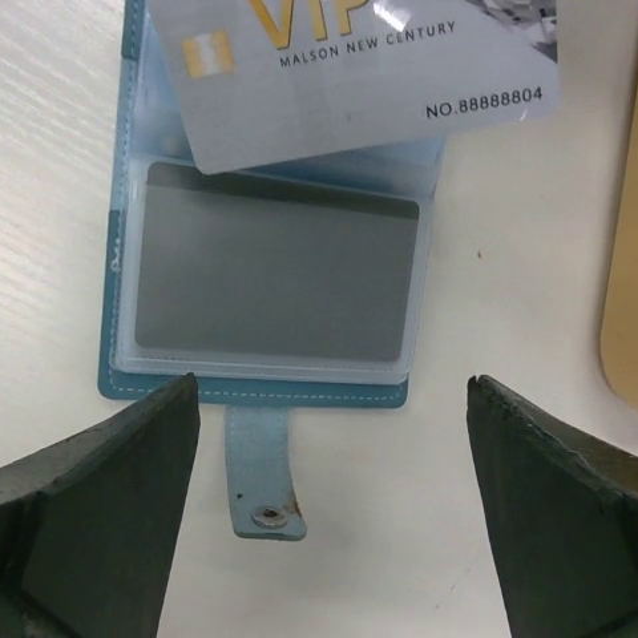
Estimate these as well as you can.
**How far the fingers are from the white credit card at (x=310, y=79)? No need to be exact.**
Around 3 inches to the white credit card at (x=310, y=79).

